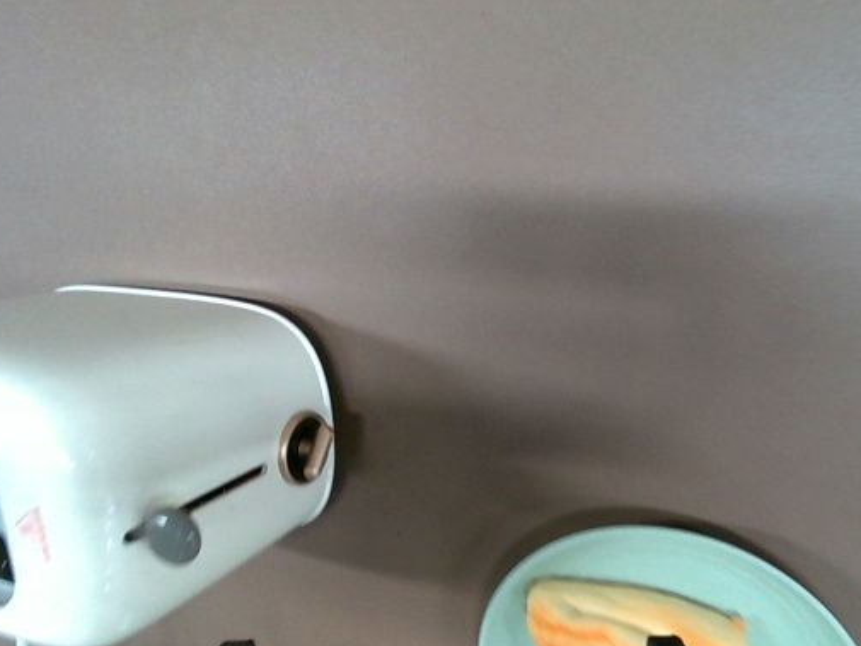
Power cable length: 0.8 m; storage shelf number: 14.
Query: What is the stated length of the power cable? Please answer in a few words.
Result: 0.8 m
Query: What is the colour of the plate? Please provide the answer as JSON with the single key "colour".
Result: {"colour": "light green"}
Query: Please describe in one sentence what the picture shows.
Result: The picture shows a white toaster with a grey lever and a bronze-coloured dial on a brownish-grey surface, near a pale green plate holding a piece of bread.
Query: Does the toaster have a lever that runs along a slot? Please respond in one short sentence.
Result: Yes, the toaster has a lever that runs along a slot.
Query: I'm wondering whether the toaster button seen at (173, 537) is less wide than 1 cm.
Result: no
